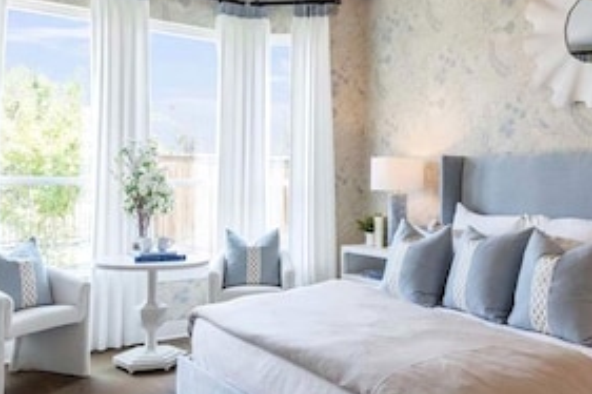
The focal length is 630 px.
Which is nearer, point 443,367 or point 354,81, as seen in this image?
point 443,367

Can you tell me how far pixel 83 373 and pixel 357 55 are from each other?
10.3 ft

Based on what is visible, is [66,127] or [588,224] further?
[66,127]

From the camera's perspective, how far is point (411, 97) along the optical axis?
4.80 metres

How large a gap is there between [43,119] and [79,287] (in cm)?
131

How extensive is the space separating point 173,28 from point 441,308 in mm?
3215

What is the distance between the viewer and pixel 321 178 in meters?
5.18

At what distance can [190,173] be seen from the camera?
5169 millimetres

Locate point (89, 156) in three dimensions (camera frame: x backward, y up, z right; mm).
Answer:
(-4727, 291, -1437)

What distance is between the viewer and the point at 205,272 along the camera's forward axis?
5203mm

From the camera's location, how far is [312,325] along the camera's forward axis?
2509 mm

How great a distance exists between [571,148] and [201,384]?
237cm

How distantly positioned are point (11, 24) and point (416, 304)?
3401 mm

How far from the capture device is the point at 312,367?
2.15 metres

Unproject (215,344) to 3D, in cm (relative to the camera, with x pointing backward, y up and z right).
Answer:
(-283, -64, -33)

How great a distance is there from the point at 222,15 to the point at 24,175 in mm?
1872

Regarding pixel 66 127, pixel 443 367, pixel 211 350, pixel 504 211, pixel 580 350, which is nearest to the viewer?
pixel 443 367

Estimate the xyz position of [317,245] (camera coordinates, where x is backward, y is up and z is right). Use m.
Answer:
(-5.17, -0.39, 0.20)

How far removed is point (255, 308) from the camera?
2.88m

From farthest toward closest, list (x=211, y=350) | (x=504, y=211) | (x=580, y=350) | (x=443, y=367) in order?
(x=504, y=211)
(x=211, y=350)
(x=580, y=350)
(x=443, y=367)

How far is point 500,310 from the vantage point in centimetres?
264

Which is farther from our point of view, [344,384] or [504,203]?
[504,203]

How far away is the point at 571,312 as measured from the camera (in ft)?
7.54
